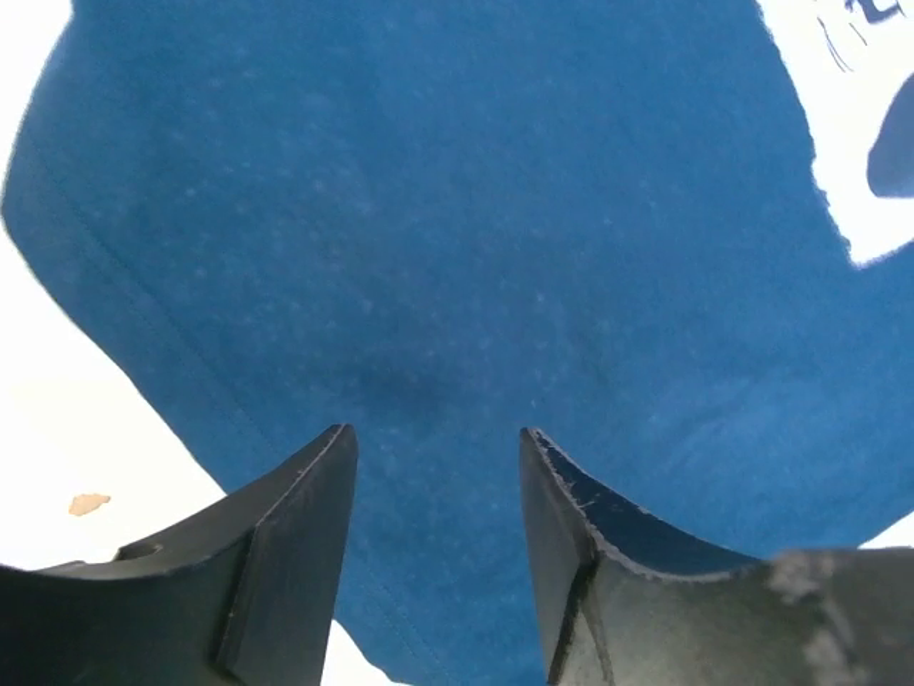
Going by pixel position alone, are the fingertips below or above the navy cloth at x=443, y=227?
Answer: Below.
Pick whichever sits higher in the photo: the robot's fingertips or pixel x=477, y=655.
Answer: The robot's fingertips.
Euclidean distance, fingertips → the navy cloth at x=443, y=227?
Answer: 8 cm.
